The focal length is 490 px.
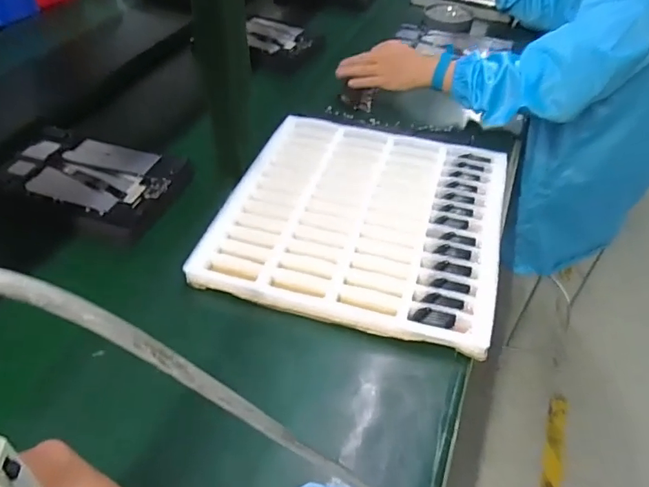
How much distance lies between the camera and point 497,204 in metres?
0.629

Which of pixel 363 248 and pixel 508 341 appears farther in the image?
pixel 508 341

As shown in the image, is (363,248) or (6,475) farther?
(363,248)

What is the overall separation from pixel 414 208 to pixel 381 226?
5.3 cm

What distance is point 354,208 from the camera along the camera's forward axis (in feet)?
2.091

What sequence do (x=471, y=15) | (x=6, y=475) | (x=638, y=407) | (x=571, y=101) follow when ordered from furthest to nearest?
1. (x=638, y=407)
2. (x=471, y=15)
3. (x=571, y=101)
4. (x=6, y=475)

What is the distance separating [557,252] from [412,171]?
22.85 inches

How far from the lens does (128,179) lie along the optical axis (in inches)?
26.50

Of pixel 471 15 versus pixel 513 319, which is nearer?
pixel 471 15

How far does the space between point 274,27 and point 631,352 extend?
122.9 centimetres

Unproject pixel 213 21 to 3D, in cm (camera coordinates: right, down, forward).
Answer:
(-12.2, -24.4, 53.6)

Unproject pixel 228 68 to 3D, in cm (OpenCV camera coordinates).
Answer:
(-11.0, -20.2, 56.5)

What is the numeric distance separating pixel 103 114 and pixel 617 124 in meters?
0.890

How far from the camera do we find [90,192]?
654 millimetres

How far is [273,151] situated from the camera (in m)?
0.715

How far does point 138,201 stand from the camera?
645mm

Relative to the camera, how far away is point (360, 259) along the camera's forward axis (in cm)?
57.6

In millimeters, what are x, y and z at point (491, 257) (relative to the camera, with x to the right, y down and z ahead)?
(194, 16, 557)

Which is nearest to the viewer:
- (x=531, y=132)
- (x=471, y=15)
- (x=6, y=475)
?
(x=6, y=475)

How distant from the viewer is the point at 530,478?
1.145m

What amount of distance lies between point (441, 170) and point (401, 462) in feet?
1.252

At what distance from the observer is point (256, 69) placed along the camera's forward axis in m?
0.932

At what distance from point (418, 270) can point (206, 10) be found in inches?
14.50
